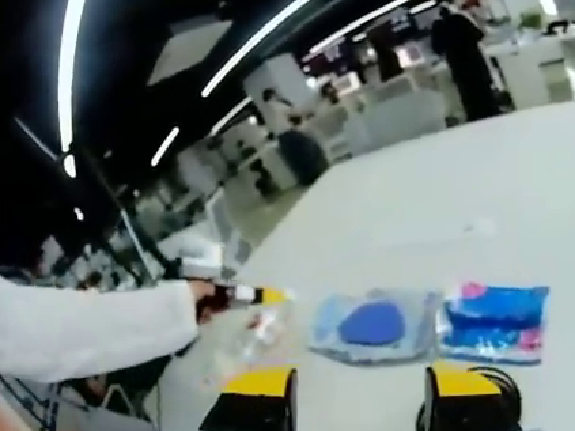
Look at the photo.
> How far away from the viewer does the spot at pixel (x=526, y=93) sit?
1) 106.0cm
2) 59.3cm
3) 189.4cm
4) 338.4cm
3
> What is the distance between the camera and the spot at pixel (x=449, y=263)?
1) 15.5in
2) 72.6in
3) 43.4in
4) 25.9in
1
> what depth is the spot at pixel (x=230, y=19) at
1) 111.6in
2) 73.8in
1
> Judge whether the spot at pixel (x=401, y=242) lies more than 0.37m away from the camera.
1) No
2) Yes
2
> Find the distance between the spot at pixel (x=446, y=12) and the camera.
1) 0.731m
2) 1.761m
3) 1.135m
2
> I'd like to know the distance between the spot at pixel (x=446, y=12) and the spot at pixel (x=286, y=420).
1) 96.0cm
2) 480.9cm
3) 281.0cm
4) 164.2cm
3
